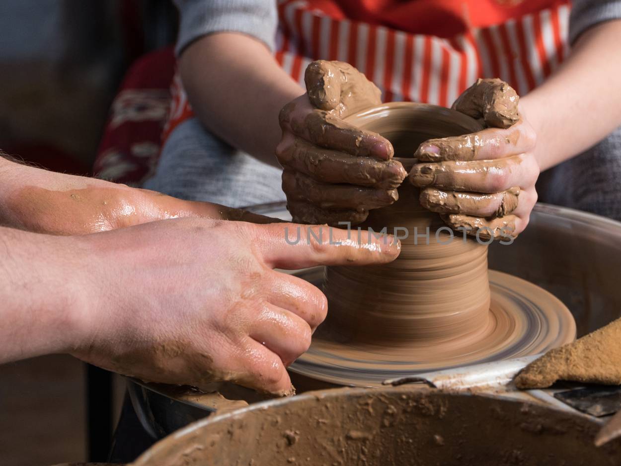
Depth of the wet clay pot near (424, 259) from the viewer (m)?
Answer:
Around 0.840 m.
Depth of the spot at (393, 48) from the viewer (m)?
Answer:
Around 1.147 m.
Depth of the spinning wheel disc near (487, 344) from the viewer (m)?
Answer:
Around 0.873 m.
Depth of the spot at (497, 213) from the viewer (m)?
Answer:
Around 0.861 m.
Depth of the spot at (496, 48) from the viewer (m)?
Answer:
Around 1.211 m.
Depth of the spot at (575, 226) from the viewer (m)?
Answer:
Around 1.039 m.
